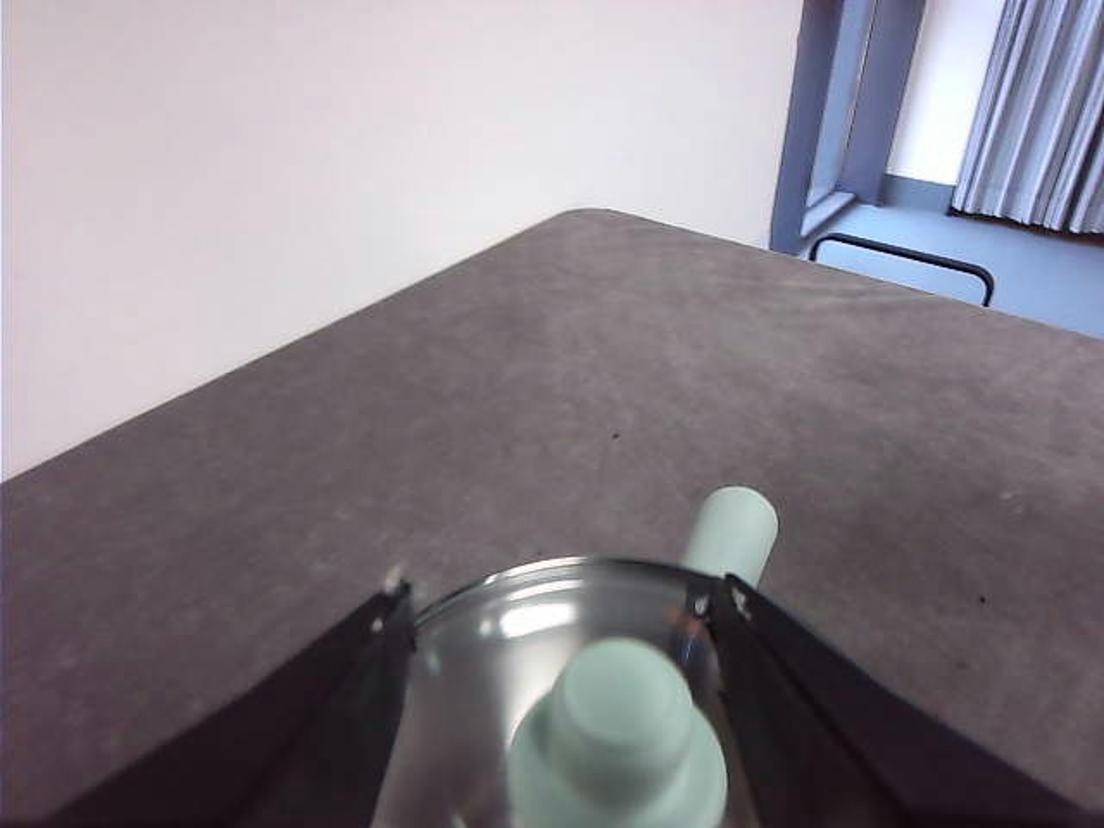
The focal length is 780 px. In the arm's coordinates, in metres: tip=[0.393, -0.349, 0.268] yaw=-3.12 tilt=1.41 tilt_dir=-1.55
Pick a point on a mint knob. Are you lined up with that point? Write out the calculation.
Mint knob: pixel (616, 749)
Going straight down, the gripper lands at: (578, 789)
Gap right in the image ≈ 0.008 m
Gap up in the image ≈ 0.003 m
Image right, in the arm's axes = (cos(yaw), sin(yaw)) = (cos(-3.12), sin(-3.12)) = (-1.000, -0.022)
Image up, in the arm's axes = (-sin(yaw), cos(yaw)) = (0.022, -1.000)
Move = gap right * image right + gap up * image up = 0.008 * (-1.000, -0.022) + 0.003 * (0.022, -1.000) = (-0.008, -0.003) m
New position = tip + move = (0.393, -0.349) + (-0.008, -0.003) = (0.385, -0.352) m
Length of the move = sqrt((-0.008)^2 + (-0.003)^2) = 0.009 m
Lined up (within 0.02 m)? 0.009 < 0.02, so yes
